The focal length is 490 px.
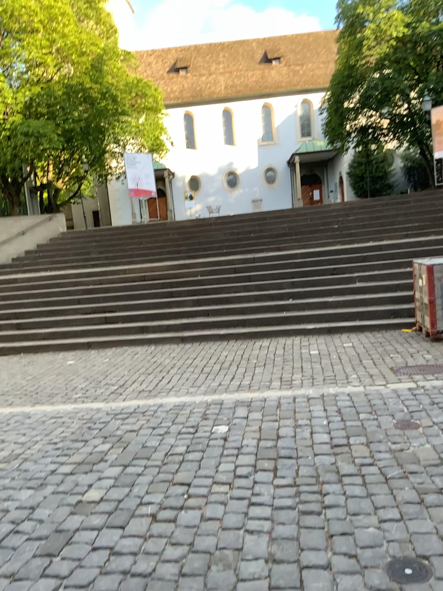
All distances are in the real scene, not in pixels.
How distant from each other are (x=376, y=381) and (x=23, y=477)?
3.27 meters

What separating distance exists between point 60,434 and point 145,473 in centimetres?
135

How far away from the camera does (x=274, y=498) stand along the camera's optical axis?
269cm

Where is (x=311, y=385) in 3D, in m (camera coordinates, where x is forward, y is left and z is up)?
(4.91, -0.91, -0.97)

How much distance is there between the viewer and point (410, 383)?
466 centimetres

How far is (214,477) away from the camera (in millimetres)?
3016

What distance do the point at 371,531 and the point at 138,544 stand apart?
1.10 m

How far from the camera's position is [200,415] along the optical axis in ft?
14.4

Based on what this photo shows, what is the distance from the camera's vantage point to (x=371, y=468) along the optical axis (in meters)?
2.97

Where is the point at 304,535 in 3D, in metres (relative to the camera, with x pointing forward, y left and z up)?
(2.29, -0.39, -1.15)

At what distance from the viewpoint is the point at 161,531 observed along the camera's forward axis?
2445 millimetres

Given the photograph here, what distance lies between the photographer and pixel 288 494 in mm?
2729

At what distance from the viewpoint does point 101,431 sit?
4.17 meters

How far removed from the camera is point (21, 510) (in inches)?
111

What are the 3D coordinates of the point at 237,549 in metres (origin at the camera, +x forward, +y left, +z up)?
(2.21, -0.08, -1.18)
